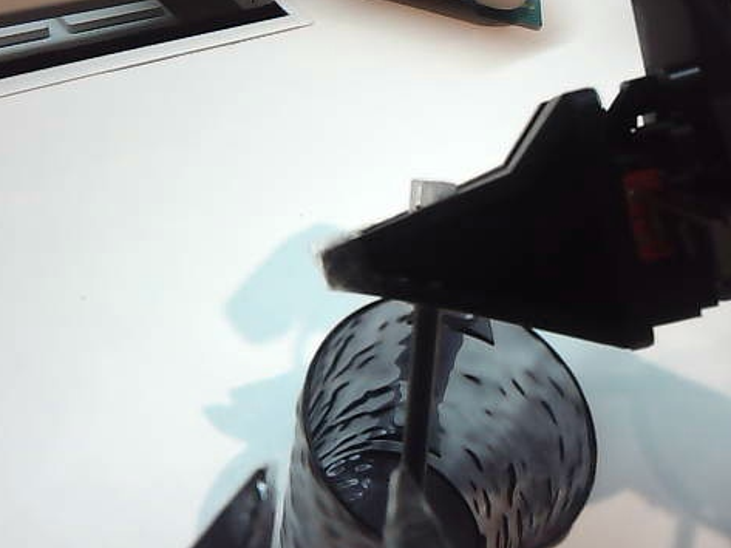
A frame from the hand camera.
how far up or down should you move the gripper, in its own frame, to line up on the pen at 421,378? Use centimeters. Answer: The gripper should go 5.2cm down.
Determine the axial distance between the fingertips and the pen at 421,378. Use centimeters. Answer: It's 8.1cm.
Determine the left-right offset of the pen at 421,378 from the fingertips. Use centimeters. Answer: Best guess: 1.4cm to the right.
